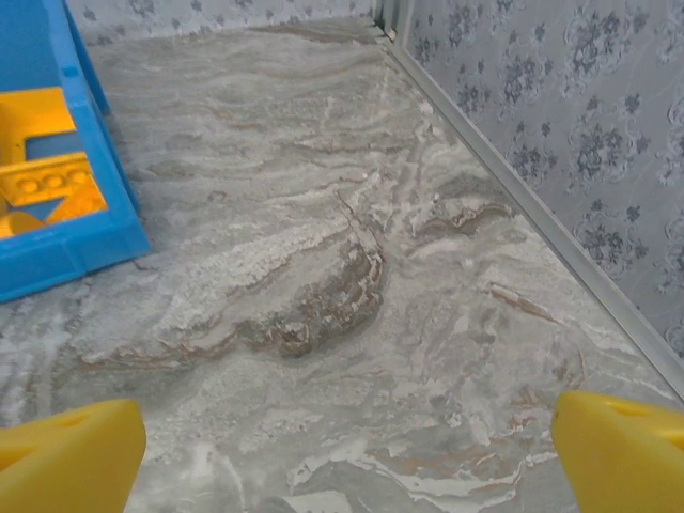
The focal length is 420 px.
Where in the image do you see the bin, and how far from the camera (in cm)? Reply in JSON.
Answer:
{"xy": [76, 250], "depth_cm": 23.7}

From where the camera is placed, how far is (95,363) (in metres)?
0.246

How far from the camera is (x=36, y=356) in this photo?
24.6cm

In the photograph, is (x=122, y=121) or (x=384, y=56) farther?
(x=384, y=56)

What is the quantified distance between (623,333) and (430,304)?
0.445 feet

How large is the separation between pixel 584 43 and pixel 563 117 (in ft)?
0.201

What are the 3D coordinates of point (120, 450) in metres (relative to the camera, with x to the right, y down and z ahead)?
(-0.046, 0.040, 0.085)

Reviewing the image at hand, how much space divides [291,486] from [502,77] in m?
0.427

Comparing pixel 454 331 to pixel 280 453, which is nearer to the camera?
pixel 280 453

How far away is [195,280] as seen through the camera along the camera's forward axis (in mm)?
285

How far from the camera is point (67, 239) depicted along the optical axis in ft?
0.751

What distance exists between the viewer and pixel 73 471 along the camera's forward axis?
7.2 centimetres

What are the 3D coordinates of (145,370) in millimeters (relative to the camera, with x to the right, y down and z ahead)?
(-117, 67, 246)

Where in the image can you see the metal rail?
[513,182]

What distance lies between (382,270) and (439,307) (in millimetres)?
48

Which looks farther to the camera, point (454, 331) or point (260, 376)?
point (454, 331)

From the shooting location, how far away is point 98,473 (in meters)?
0.079

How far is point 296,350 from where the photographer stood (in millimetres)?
261

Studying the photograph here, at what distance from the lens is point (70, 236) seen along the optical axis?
0.752 ft
